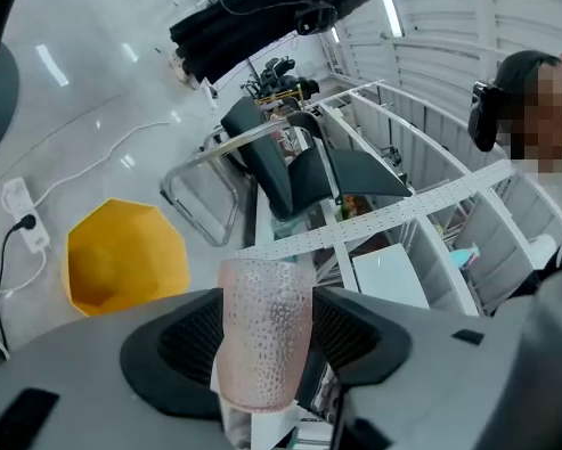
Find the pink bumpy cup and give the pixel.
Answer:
[265, 307]

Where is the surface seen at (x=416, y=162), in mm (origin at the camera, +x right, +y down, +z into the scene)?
(1165, -500, 1210)

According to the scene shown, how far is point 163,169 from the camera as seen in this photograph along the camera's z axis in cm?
62.4

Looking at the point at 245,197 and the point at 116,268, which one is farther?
the point at 245,197

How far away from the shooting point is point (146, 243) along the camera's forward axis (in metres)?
0.324

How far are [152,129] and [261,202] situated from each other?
807mm

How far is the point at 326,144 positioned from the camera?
1.491 ft

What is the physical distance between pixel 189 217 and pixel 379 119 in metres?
1.924

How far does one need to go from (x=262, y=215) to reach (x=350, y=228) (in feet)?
1.832

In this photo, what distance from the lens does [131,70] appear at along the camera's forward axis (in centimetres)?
45.3

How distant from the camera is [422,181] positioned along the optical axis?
1244 millimetres

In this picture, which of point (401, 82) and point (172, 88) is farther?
point (401, 82)

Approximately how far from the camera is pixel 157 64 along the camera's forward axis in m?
0.626

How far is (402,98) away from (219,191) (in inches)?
86.03

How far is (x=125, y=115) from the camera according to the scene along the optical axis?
44.9cm

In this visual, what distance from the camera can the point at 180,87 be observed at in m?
0.818

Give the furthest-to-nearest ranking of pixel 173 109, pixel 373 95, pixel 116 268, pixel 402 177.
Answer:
pixel 373 95, pixel 402 177, pixel 173 109, pixel 116 268

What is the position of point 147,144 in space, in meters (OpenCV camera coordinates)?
(-0.562, -0.333, 0.555)
